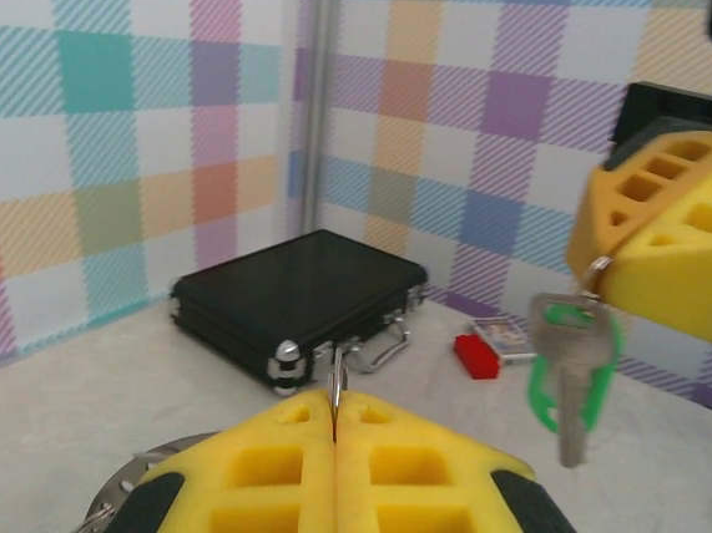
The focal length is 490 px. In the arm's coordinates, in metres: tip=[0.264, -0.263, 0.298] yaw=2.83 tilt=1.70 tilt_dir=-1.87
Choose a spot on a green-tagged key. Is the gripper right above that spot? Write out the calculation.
Green-tagged key: pixel (577, 336)
Where the gripper would land: below the image
Offset right in the image ≈ 0.068 m
Offset up in the image ≈ 0.043 m
Image right, in the arm's axes = (cos(yaw), sin(yaw)) = (cos(2.83), sin(2.83)) = (-0.952, 0.307)
Image up, in the arm's axes = (-sin(yaw), cos(yaw)) = (-0.307, -0.952)
Move = offset right × image right + offset up × image up = 0.068 × (-0.952, 0.307) + 0.043 × (-0.307, -0.952) = (-0.078, -0.020) m
New position = tip + move = (0.264, -0.263) + (-0.078, -0.020) = (0.186, -0.283) m
Length of the move = √((-0.078)² + (-0.020)²) = 0.081 m
Lined up (within 0.02 m)? 0.081 ≥ 0.02, so no
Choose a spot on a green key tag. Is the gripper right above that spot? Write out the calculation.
Green key tag: pixel (558, 314)
Where the gripper would land: below the image
Offset right in the image ≈ 0.063 m
Offset up in the image ≈ 0.048 m
Image right, in the arm's axes = (cos(yaw), sin(yaw)) = (cos(2.83), sin(2.83)) = (-0.952, 0.307)
Image up, in the arm's axes = (-sin(yaw), cos(yaw)) = (-0.307, -0.952)
Move = offset right × image right + offset up × image up = 0.063 × (-0.952, 0.307) + 0.048 × (-0.307, -0.952) = (-0.075, -0.026) m
New position = tip + move = (0.264, -0.263) + (-0.075, -0.026) = (0.189, -0.289) m
Length of the move = √((-0.075)² + (-0.026)²) = 0.079 m
Lined up (within 0.02 m)? 0.079 ≥ 0.02, so no
